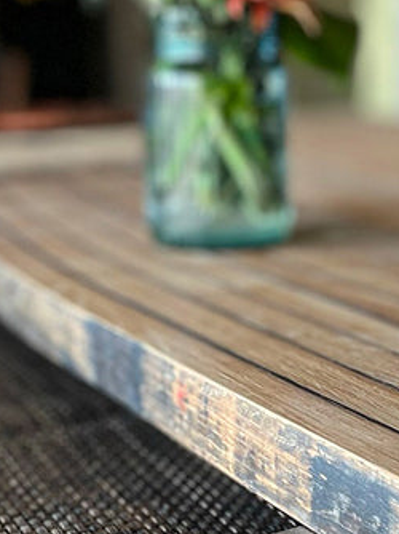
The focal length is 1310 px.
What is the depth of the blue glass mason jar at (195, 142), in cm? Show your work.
Edge pixels: (187, 10), (187, 247)
Actual span: about 18.0 cm
Span in pixels = 247 - 10 = 237 px
Distance = focal length * actual span / span in pixels = 1310 * 18.0 / 237 = 99.5 cm
